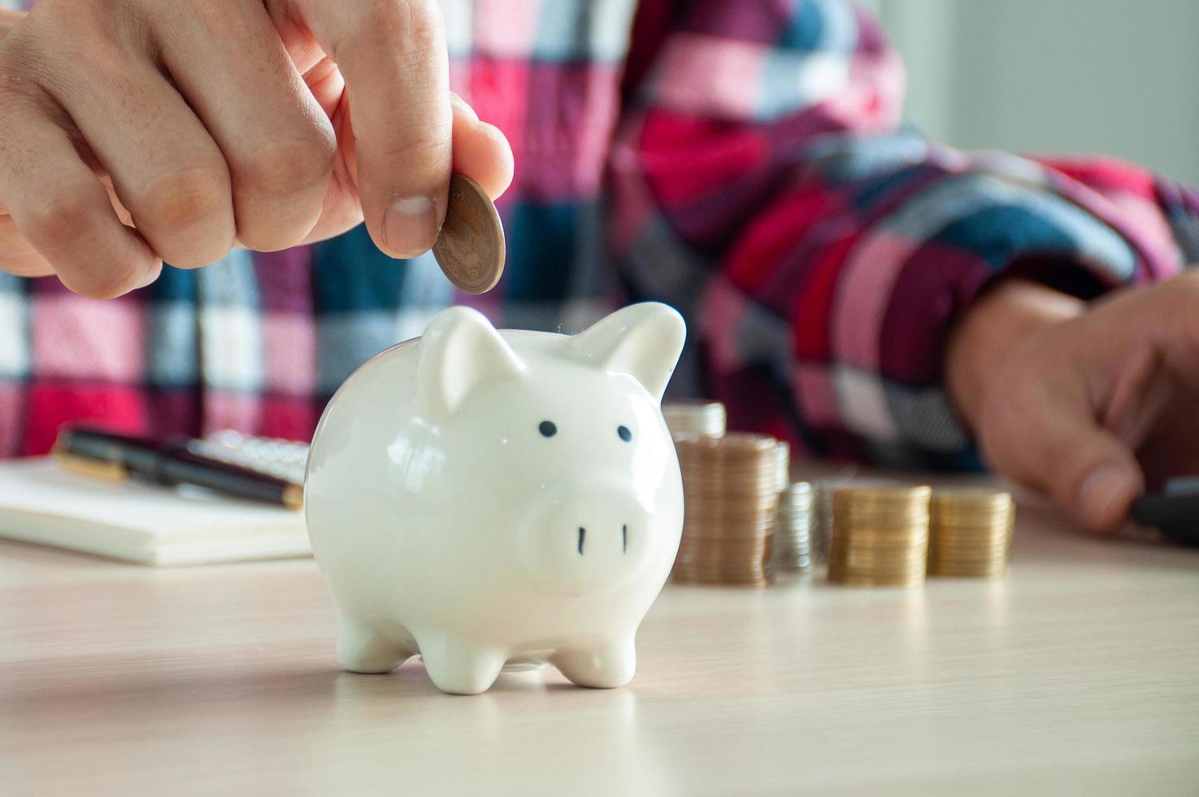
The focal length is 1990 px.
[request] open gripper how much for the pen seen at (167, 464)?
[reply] 1.3 centimetres
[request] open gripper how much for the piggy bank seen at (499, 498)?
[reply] 8.6 centimetres
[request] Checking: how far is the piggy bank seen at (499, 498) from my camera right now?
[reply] 41.6 centimetres
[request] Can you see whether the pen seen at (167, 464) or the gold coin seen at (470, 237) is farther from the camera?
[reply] The pen
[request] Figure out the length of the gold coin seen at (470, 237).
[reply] 2.7 centimetres
